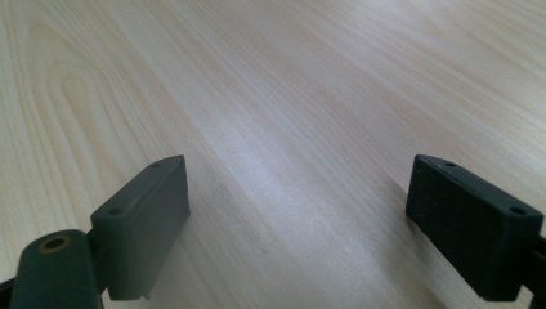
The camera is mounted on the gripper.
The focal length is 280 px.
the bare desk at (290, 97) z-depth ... 12.9 centimeters
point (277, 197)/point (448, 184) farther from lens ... Point (277, 197)
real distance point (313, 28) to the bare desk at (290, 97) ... 4.9 centimeters
